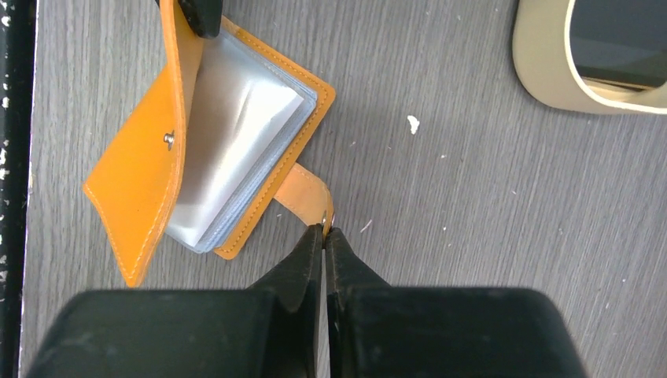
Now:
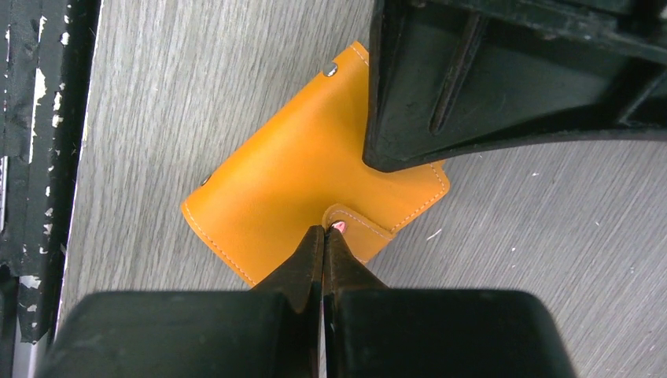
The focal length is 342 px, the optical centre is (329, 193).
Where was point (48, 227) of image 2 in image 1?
[3, 274]
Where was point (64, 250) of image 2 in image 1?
[20, 297]
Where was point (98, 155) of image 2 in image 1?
[44, 199]
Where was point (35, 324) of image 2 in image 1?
out of view
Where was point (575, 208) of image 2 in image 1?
[489, 181]
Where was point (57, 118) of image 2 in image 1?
[3, 171]
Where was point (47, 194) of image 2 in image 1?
[0, 242]
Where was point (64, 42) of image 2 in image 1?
[4, 106]
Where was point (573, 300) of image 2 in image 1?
[517, 269]
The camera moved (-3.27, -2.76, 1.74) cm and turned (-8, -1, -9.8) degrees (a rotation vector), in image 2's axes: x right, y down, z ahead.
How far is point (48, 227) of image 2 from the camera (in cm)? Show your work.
In image 1: (3, 274)
Lens distortion: small
Corrected for the turn = (3, 274) rotated by (8, 1, 9.8) degrees = (13, 170)
Shift in y = 170 − 227 = -57 px
Pixels from centre = 170 − 193 = -23 px
Depth = (focal length × move down − pixels from centre × move ahead) / shift = (342 × (-2.76) − (-23) × 1.74) / (-57) = (-943.92 − (-40.02)) / (-57) = -903.9 / (-57) = 15.9 cm
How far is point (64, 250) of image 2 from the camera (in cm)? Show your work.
In image 1: (20, 297)
Lens distortion: small
Corrected for the turn = (20, 297) rotated by (8, 1, 9.8) degrees = (28, 195)
Shift in y = 195 − 250 = -55 px
Pixels from centre = 195 − 193 = 2 px
Depth = (focal length × move down − pixels from centre × move ahead) / shift = (342 × (-2.76) − 2 × 1.74) / (-55) = (-943.92 − 3.48) / (-55) = -947.4 / (-55) = 17.2 cm
